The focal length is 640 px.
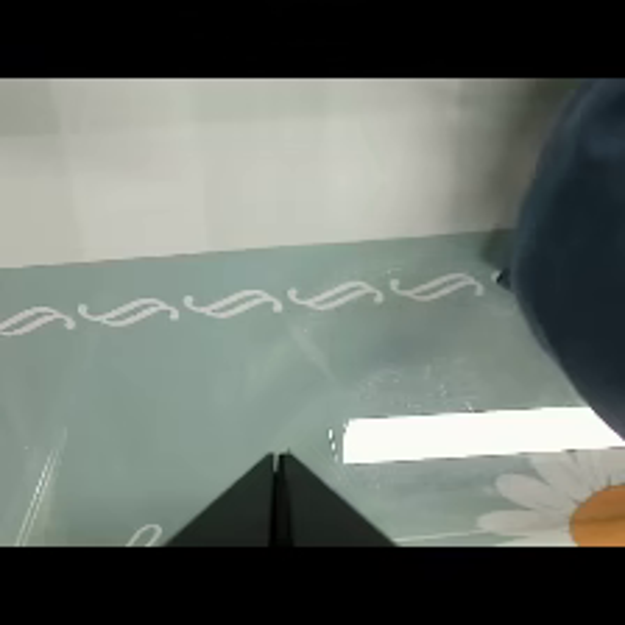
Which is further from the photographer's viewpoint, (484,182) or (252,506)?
(484,182)

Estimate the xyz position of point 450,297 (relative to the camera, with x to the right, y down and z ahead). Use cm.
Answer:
(6.7, -1.9, 23.7)

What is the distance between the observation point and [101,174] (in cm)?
20.4

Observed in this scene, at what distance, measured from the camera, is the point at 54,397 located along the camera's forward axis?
0.792 feet

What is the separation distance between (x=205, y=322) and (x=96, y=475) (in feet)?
0.27

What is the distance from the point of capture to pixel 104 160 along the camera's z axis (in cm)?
20.2

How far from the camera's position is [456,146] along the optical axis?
0.21m

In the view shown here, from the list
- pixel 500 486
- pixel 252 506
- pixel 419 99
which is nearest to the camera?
pixel 252 506

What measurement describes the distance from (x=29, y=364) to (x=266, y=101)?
12.5 cm

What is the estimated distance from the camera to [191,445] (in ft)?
0.85

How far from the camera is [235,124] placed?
0.20 m

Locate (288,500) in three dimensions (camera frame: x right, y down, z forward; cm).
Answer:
(0.4, 3.9, 16.4)

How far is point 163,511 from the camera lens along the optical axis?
0.895 ft

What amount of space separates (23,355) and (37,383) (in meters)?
0.01

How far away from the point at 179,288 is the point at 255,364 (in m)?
0.04

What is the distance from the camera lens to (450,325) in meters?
0.24

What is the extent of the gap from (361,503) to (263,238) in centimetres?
12.8

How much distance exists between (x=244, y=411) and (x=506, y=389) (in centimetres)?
10.7

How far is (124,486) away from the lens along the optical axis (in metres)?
0.27

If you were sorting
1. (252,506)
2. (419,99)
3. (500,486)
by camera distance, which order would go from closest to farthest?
(252,506) < (419,99) < (500,486)

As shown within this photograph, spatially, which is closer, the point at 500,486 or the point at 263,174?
the point at 263,174

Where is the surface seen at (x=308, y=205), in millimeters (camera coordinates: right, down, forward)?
(12, -48, 216)

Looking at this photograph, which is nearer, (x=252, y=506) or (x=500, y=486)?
(x=252, y=506)
